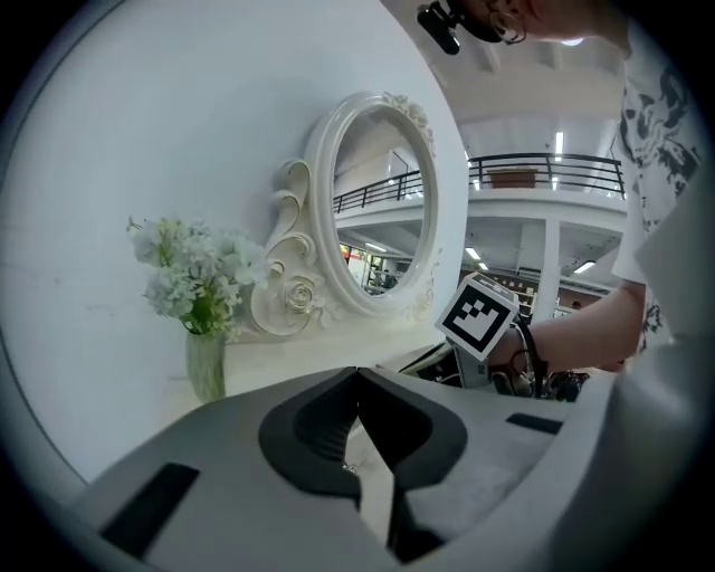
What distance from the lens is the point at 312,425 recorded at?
0.063 m

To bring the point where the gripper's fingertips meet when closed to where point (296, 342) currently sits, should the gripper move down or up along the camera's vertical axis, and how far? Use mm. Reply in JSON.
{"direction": "down", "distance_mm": 57}

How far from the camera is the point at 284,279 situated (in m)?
0.277

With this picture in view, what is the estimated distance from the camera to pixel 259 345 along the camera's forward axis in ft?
0.861

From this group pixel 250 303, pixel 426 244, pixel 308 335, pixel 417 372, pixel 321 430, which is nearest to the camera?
pixel 321 430

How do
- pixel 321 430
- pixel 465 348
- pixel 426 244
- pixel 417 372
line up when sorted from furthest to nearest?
pixel 426 244, pixel 417 372, pixel 465 348, pixel 321 430

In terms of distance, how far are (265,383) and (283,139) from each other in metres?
0.421

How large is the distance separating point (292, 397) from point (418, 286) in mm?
564

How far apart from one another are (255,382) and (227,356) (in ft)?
0.234

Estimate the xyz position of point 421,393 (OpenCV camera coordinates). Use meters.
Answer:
(0.031, 0.052, 0.070)

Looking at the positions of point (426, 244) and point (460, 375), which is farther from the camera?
point (426, 244)

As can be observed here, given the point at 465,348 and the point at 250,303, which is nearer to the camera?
the point at 465,348

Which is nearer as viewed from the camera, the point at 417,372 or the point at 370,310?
the point at 417,372

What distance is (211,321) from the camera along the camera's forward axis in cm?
15.1

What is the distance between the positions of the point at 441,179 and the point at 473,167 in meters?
3.384

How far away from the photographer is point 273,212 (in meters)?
0.281

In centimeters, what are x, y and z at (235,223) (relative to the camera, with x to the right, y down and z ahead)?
(-20.9, -10.7, 24.5)

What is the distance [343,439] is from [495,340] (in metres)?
0.156

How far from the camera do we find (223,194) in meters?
0.221

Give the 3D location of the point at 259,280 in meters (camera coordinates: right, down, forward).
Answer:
(-0.106, -0.005, 0.171)

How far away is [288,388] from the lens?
76 mm

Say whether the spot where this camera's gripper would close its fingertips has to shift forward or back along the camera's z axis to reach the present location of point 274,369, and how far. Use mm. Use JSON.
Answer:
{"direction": "forward", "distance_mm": 107}

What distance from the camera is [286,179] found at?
0.246 m

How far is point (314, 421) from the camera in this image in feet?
0.212

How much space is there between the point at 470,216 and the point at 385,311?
10.490 feet

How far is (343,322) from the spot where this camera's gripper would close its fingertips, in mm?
280

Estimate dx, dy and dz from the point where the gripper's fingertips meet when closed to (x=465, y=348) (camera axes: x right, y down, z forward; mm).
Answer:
(102, 9, 38)
